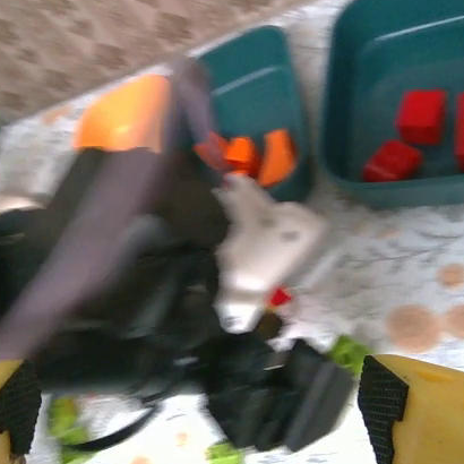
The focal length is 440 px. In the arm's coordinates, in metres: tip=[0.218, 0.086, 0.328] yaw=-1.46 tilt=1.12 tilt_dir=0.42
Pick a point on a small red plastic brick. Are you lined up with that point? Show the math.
Small red plastic brick: pixel (421, 116)
Where the gripper would land if it went straight down: (437, 459)
Offset right in the image ~ 0.073 m (measured in the arm's xy plane; from this camera angle, the point appears left of the landing spot)
Offset up in the image ~ 0.268 m
Image right, in the arm's axes = (cos(yaw), sin(yaw)) = (cos(-1.46), sin(-1.46)) = (0.111, -0.994)
Image up, in the arm's axes = (-sin(yaw), cos(yaw)) = (0.994, 0.111)
Move = offset right * image right + offset up * image up = 0.073 * (0.111, -0.994) + 0.268 * (0.994, 0.111) = (0.274, -0.043) m
Target = tip + move = (0.218, 0.086) + (0.274, -0.043) = (0.492, 0.043) m
Length of the move = sqrt(0.274**2 + (-0.043)**2) = 0.277 m
Lined up (within 0.02 m)? 0.277 >= 0.02, so no
